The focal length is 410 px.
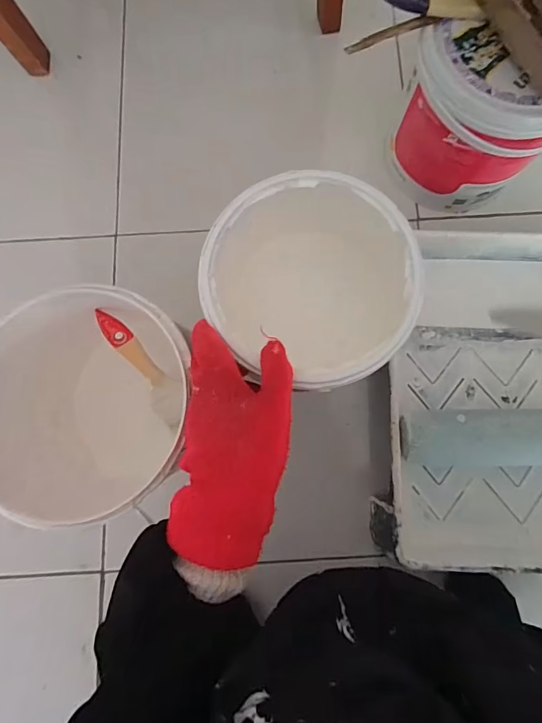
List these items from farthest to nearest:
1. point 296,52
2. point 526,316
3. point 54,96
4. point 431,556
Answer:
point 54,96 → point 296,52 → point 526,316 → point 431,556

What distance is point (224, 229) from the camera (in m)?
0.333

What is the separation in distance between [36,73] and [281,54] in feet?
1.158

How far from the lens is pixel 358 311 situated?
45.9 cm

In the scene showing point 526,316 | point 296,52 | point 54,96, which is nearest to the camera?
point 526,316

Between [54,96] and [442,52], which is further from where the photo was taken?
[54,96]

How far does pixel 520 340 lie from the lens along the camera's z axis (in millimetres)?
475

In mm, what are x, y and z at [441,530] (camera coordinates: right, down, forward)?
(181, 172, 448)

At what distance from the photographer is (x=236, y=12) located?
543mm

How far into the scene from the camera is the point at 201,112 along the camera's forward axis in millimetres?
583

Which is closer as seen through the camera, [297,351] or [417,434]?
[417,434]

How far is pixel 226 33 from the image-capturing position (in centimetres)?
55.1

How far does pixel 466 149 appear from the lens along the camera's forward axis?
0.375m

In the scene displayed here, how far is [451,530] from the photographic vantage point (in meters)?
0.448

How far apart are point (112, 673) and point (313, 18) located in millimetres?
750

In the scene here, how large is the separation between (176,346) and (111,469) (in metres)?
0.241

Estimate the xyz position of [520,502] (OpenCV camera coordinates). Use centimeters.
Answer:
(27.1, 14.7, 44.9)

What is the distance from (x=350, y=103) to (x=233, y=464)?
571mm

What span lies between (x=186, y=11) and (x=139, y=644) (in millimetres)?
724

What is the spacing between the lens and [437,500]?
1.492ft

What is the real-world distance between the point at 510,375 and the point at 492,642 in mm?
290

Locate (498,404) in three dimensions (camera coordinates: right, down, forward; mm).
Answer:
(263, 45, 464)

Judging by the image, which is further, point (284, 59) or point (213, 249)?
point (284, 59)
